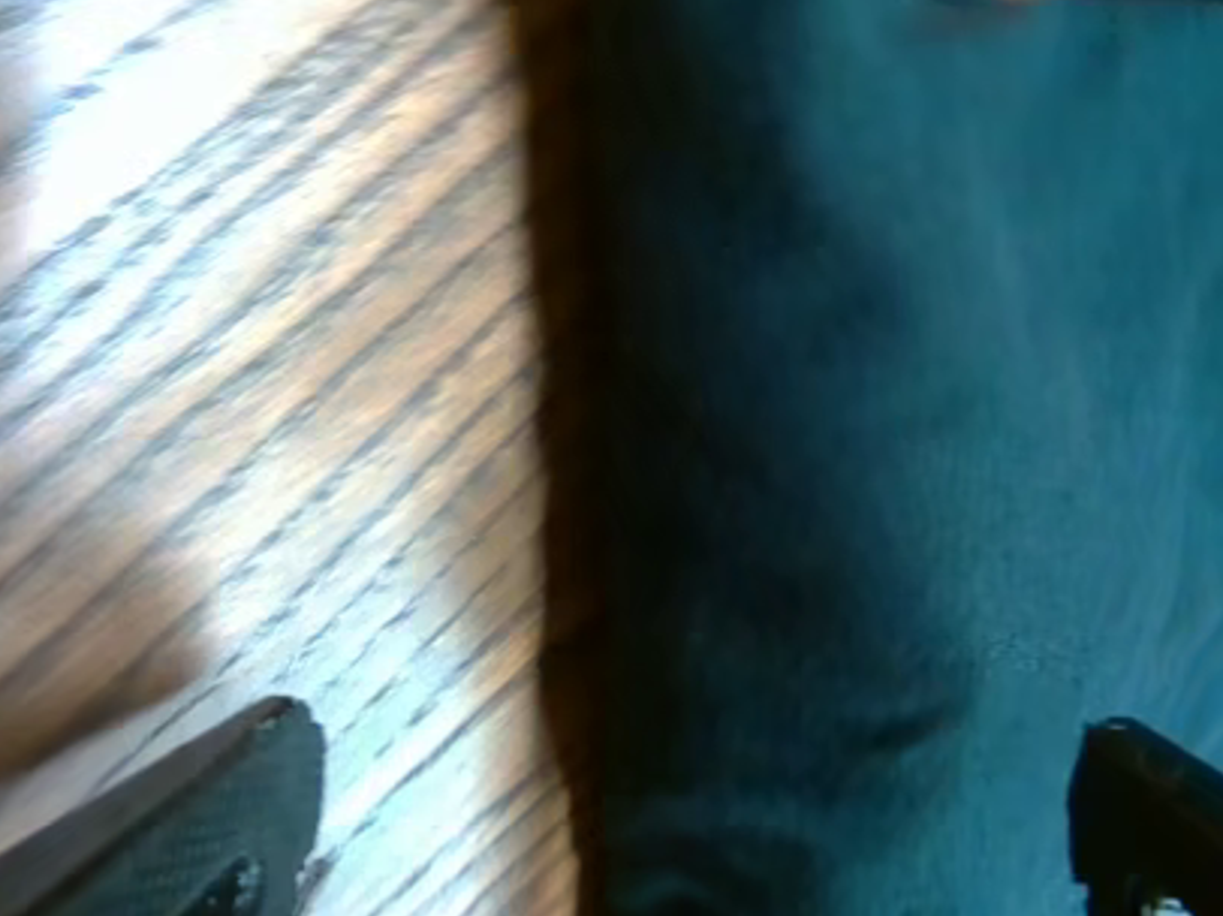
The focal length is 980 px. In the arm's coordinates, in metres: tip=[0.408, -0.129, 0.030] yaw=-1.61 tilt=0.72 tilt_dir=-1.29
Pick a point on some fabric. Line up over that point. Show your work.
Fabric: pixel (998, 254)
Where the gripper would land: (499, 610)
Offset right in the image ~ 0.055 m
Offset up in the image ~ 0.044 m
Image right, in the arm's axes = (cos(yaw), sin(yaw)) = (cos(-1.61), sin(-1.61)) = (-0.039, -0.999)
Image up, in the arm's axes = (-sin(yaw), cos(yaw)) = (0.999, -0.039)
Move = offset right * image right + offset up * image up = 0.055 * (-0.039, -0.999) + 0.044 * (0.999, -0.039) = (0.042, -0.057) m
Target = tip + move = (0.408, -0.129) + (0.042, -0.057) = (0.450, -0.186) m
Length of the move = sqrt(0.042**2 + (-0.057)**2) = 0.071 m
Lined up before moving (within 0.02 m)? 0.071 >= 0.02, so no
